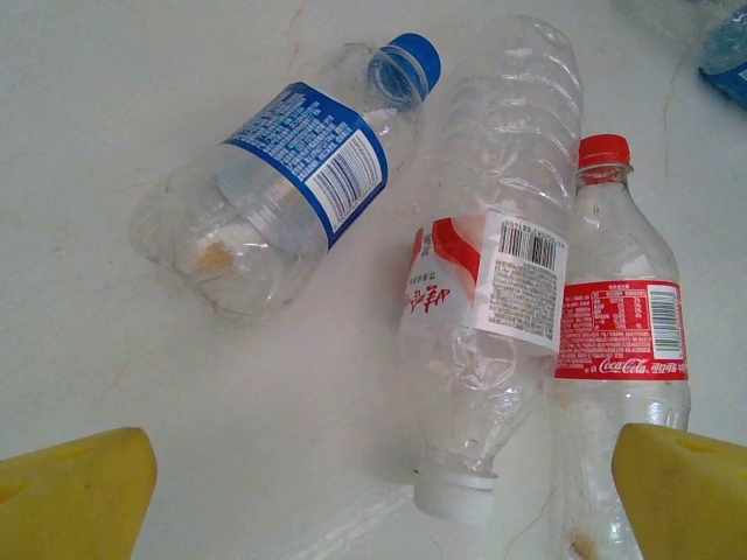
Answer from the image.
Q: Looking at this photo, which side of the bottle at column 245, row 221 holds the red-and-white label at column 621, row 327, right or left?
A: right
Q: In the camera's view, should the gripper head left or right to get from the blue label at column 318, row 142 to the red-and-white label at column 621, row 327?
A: right
